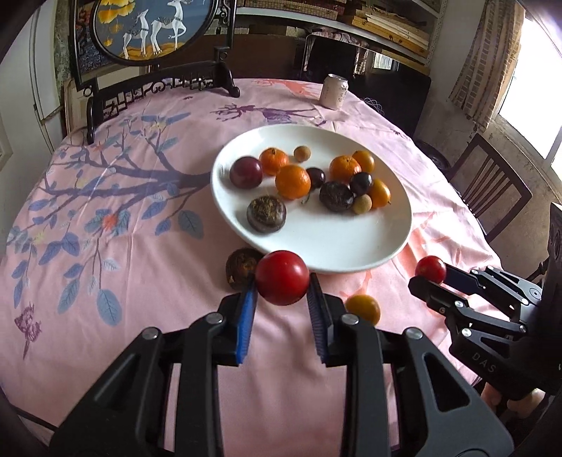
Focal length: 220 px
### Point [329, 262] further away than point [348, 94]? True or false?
False

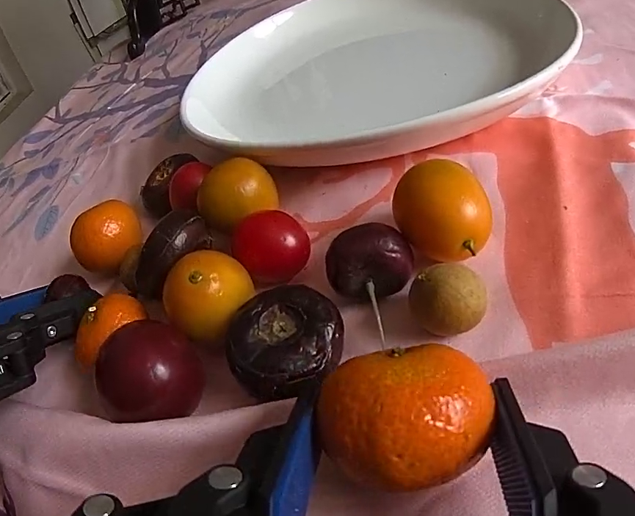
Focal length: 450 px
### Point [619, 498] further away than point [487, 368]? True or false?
False

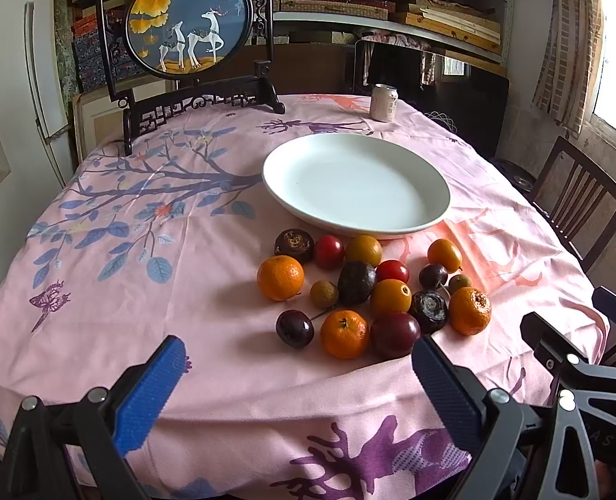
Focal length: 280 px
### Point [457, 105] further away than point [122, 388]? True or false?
True

